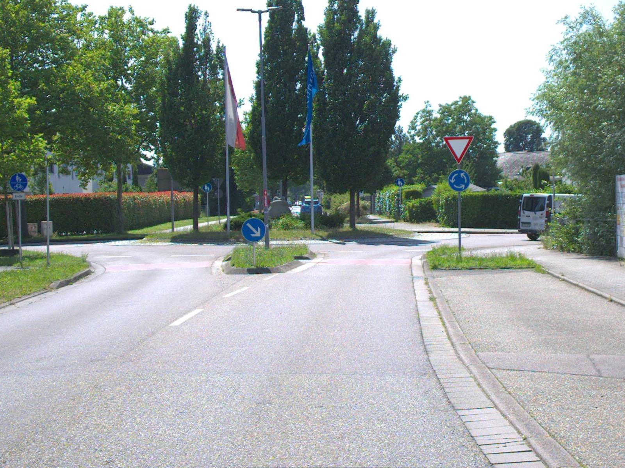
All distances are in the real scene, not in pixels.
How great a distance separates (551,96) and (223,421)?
29275mm

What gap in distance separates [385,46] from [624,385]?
4631cm

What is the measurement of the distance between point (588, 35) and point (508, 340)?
22433 mm

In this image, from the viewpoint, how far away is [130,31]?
7463 cm

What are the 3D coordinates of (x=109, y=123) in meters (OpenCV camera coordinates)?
(-10.21, -5.51, 67.22)

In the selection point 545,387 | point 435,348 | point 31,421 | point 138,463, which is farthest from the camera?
point 435,348

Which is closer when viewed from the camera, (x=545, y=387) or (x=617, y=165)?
(x=545, y=387)

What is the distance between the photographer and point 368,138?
59.1 metres

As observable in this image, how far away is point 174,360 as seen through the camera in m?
13.3

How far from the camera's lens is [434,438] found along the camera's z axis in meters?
8.99

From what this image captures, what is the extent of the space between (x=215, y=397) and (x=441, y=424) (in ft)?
6.72

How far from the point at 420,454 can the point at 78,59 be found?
6332 centimetres

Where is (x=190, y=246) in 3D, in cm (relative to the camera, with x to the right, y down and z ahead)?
(-480, 48, 5253)

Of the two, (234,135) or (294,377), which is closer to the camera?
(294,377)

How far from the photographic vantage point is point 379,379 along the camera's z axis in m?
12.0

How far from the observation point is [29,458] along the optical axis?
27.1ft

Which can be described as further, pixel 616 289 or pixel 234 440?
pixel 616 289

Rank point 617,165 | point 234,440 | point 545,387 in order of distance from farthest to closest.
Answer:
point 617,165
point 545,387
point 234,440

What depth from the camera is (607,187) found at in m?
36.4

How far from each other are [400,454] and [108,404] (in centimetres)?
290

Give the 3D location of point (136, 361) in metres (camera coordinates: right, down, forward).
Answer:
(-1.73, 1.25, 13.24)

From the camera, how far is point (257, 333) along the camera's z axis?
16.3 m

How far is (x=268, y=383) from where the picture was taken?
11.6 meters
